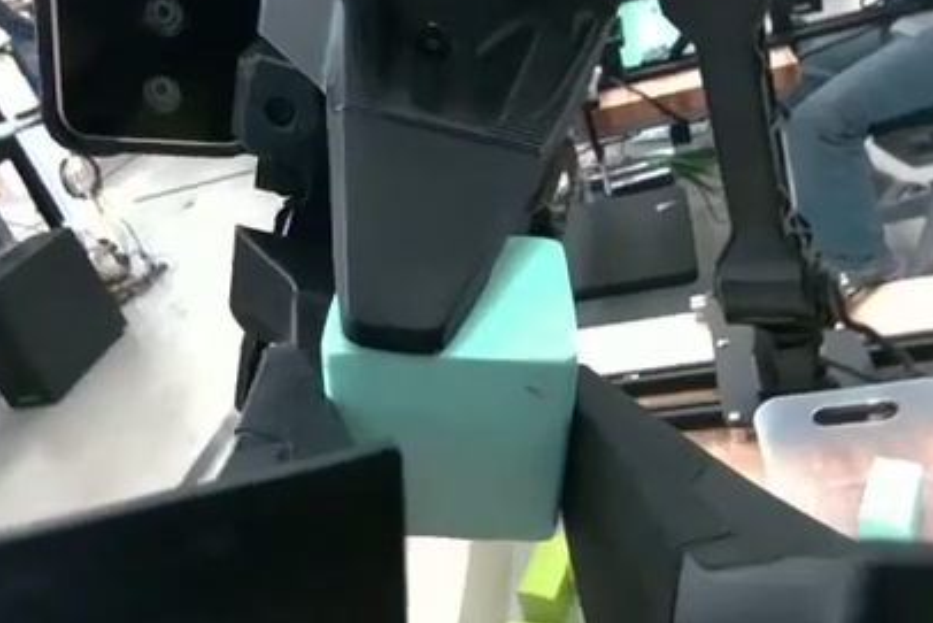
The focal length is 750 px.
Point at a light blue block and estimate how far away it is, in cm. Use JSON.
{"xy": [453, 401], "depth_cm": 8.9}
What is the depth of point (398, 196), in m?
0.10
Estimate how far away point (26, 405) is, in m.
3.21
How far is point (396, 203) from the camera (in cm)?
9.6
